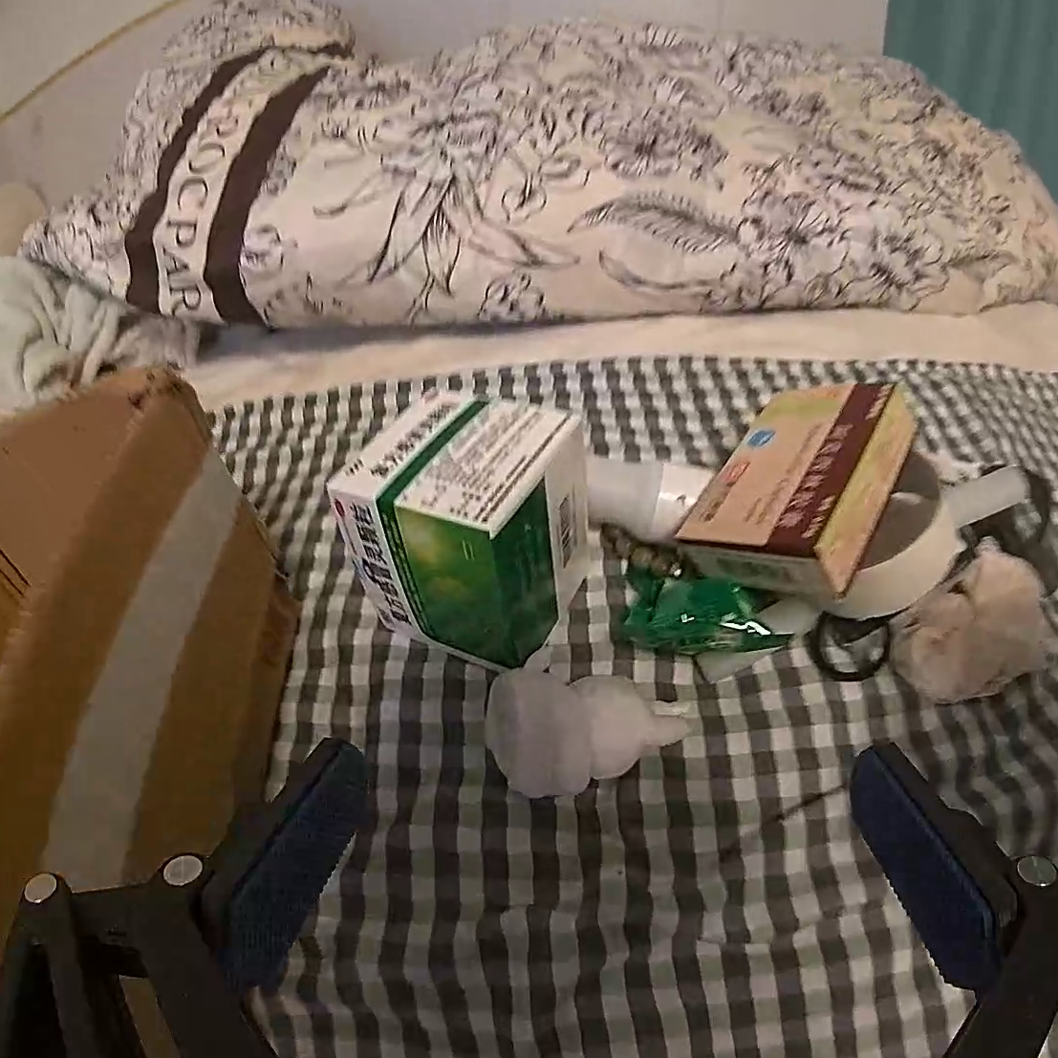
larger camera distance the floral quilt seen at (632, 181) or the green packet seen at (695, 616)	The floral quilt.
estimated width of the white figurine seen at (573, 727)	59 mm.
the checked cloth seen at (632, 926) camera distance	184 mm.
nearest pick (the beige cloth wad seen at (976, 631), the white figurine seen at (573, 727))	The white figurine.
